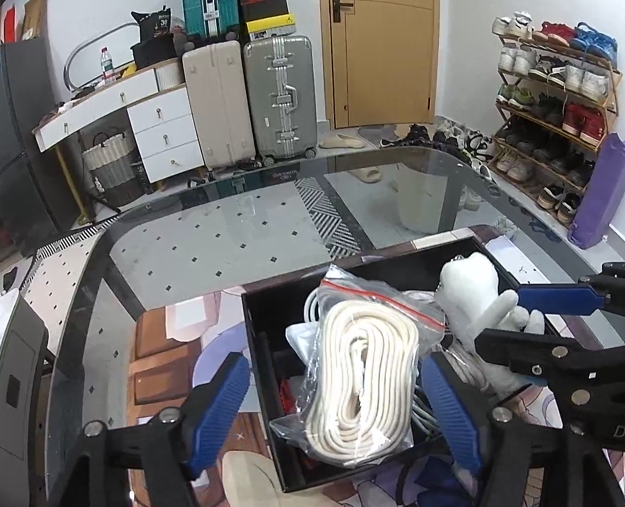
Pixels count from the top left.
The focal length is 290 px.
Along the camera's viewing axis, pixel [401, 413] is 0.1 m out.
Relative to the camera, the wooden door near [379, 45] sits at a depth of 1.6 m.
Of the white plush toy near [474, 290] and the white drawer desk near [163, 122], the lower depth value goes to the white plush toy.
Looking through the camera, the shoe rack near [554, 107] is about 0.9 m away.
Seen from the camera, pixel [371, 72] lies at a depth of 1.8 m.
